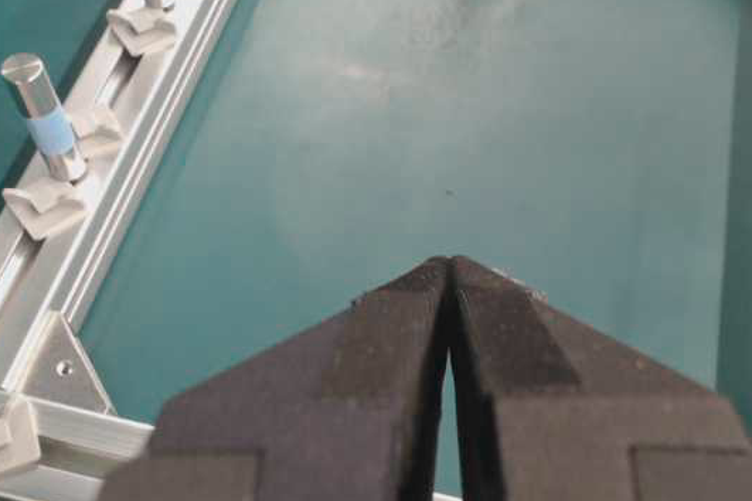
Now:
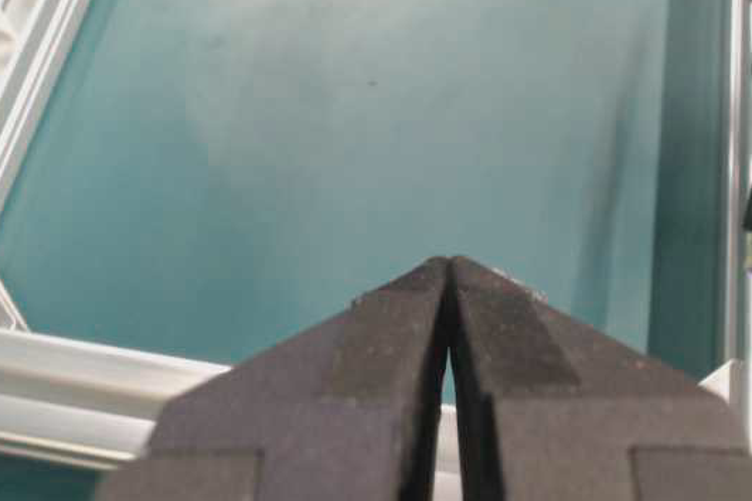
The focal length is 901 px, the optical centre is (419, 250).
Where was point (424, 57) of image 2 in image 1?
[497, 168]
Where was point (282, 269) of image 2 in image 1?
hidden
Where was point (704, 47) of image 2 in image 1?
out of view
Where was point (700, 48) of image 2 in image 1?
out of view
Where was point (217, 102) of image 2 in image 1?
[301, 203]
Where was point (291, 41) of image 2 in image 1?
[372, 148]
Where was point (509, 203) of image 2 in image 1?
[577, 310]
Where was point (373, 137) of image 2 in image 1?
[447, 242]
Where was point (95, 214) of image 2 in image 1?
[183, 304]
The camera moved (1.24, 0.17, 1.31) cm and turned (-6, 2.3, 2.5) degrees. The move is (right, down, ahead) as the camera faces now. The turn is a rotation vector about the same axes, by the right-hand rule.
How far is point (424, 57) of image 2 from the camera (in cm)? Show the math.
In image 1: (497, 168)
Lens distortion: small
Without the rotation = (497, 168) rotated by (6, -2.3, -2.5) degrees = (456, 69)
Disparity in x = 456 - 424 = 32 px
Pixels from centre = 456 - 419 = 37 px
Depth = (focal length · move right - pixels from centre · move ahead) / disparity = (901 · 1.24 - 37 · 1.31) / 32 = (1117.24 - 48.47) / 32 = 1068.77 / 32 = 33.4 cm
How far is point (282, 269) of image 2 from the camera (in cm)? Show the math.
In image 1: hidden, so can't triangulate
Depth ≈ 29.5 cm
